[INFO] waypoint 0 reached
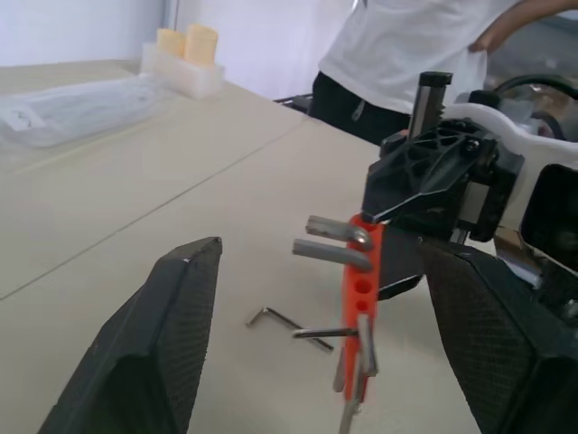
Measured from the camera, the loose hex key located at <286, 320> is 0.288 meters away.
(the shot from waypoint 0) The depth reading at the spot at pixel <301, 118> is 0.829 meters.
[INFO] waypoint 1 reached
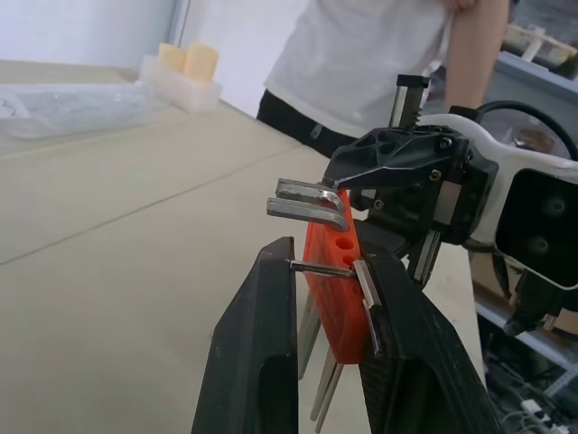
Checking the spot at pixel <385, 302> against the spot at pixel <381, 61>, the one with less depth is the spot at pixel <385, 302>.
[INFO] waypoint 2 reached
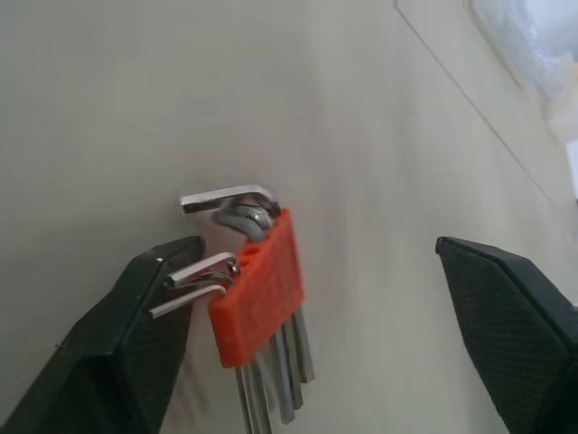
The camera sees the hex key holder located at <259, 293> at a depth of 0.084 meters.
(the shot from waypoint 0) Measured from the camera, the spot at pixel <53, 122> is 0.399 meters away.
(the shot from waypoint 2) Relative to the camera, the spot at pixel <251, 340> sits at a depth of 0.077 meters.
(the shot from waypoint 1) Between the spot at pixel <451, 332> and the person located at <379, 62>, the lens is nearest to the spot at pixel <451, 332>.
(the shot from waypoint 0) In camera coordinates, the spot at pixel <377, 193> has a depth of 0.108 meters.
